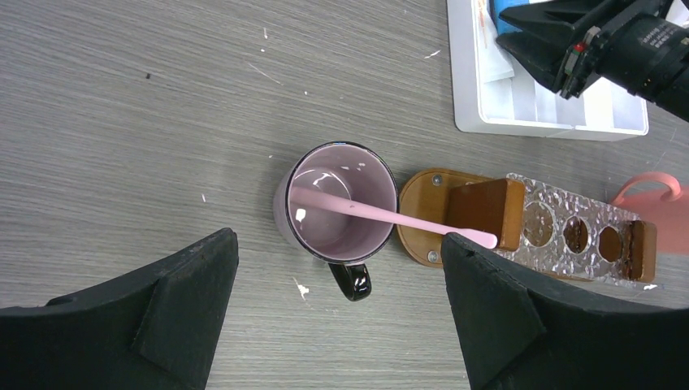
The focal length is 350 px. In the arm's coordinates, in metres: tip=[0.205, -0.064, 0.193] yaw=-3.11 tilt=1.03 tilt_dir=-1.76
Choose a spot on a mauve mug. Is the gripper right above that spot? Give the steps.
Mauve mug: at (340, 170)
Spot straight below the gripper: (271, 239)
Gap right in the image ≈ 0.052 m
Gap up in the image ≈ 0.060 m
Image right, in the arm's axes = (cos(yaw), sin(yaw)) = (cos(-3.11), sin(-3.11)) = (-1.000, -0.032)
Image up, in the arm's axes = (-sin(yaw), cos(yaw)) = (0.032, -1.000)
Move = gap right × image right + gap up × image up = 0.052 × (-1.000, -0.032) + 0.060 × (0.032, -1.000) = (-0.050, -0.062) m
Target = tip + move = (0.205, -0.064) + (-0.050, -0.062) = (0.155, -0.126) m
Length of the move = √((-0.050)² + (-0.062)²) = 0.080 m
Lined up (within 0.02 m)? 0.080 ≥ 0.02, so no
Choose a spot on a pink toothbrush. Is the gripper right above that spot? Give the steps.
Pink toothbrush: at (305, 197)
Spot straight below the gripper: (271, 239)
Gap right in the image ≈ 0.020 m
Gap up in the image ≈ 0.035 m
Image right, in the arm's axes = (cos(yaw), sin(yaw)) = (cos(-3.11), sin(-3.11)) = (-1.000, -0.032)
Image up, in the arm's axes = (-sin(yaw), cos(yaw)) = (0.032, -1.000)
Move = gap right × image right + gap up × image up = 0.020 × (-1.000, -0.032) + 0.035 × (0.032, -1.000) = (-0.019, -0.036) m
Target = tip + move = (0.205, -0.064) + (-0.019, -0.036) = (0.186, -0.100) m
Length of the move = √((-0.019)² + (-0.036)²) = 0.041 m
Lined up (within 0.02 m)? 0.041 ≥ 0.02, so no
